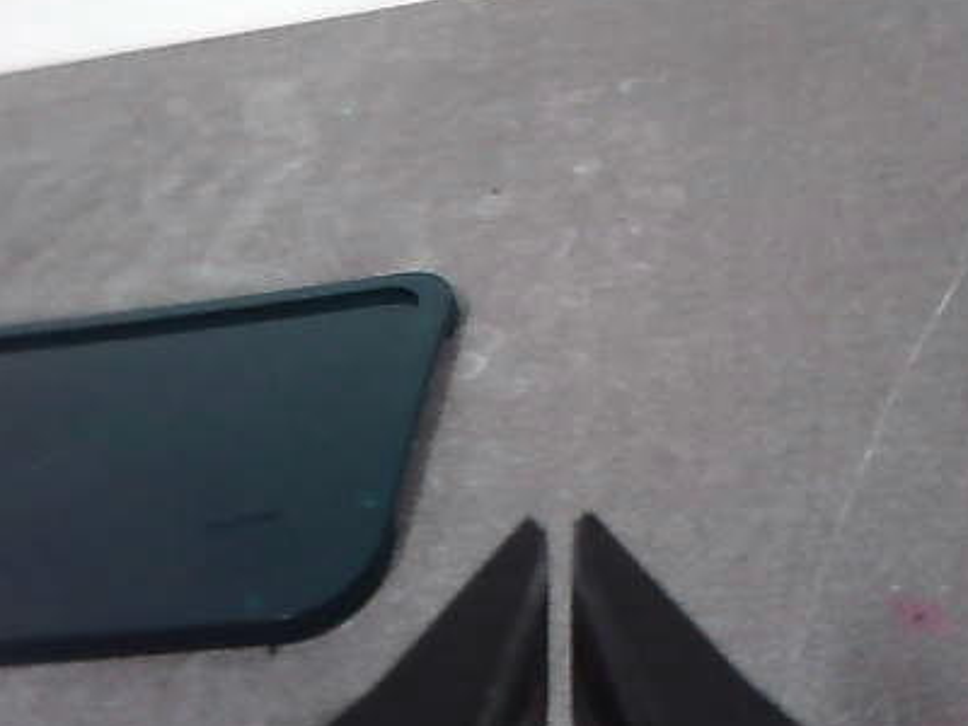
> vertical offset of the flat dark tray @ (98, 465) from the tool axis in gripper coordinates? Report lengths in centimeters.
down 10.8 cm
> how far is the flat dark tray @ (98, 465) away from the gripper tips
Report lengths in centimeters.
about 27.5 cm
